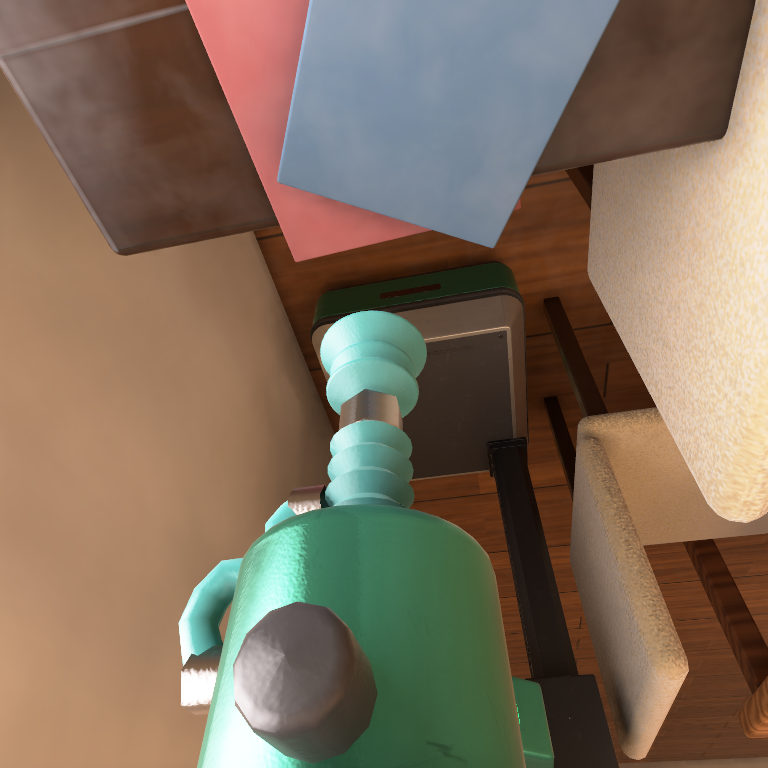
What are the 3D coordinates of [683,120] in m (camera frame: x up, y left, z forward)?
(0.169, -0.193, 0.341)

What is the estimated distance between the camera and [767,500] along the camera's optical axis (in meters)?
0.421

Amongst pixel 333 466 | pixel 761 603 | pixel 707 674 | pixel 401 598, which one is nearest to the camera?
pixel 401 598

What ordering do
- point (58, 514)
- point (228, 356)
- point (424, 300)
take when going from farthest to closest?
point (424, 300), point (228, 356), point (58, 514)

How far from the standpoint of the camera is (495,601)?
7.3 centimetres

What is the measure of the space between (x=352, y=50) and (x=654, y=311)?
1.261ft

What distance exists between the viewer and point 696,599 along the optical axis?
8.157ft

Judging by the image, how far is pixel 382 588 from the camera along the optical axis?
0.206 feet

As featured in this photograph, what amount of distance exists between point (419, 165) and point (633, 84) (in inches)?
5.86

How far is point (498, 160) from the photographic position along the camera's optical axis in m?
0.300

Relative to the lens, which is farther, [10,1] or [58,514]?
[58,514]

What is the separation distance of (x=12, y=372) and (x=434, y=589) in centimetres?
57.7

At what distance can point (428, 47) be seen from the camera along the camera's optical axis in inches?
10.34

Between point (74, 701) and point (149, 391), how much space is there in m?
0.367

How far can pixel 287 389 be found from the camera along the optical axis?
131.2cm

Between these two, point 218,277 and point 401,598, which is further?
point 218,277

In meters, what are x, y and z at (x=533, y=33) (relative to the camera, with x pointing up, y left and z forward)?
(0.171, -0.073, 0.258)

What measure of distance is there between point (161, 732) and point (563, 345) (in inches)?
40.29

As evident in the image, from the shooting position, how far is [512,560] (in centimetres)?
113.9

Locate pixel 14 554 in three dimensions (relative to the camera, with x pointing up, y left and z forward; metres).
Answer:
(-0.156, 0.337, 0.484)

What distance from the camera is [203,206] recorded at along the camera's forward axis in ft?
1.251

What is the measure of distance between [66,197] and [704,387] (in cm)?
69.8

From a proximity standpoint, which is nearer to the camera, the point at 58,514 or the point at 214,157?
the point at 214,157
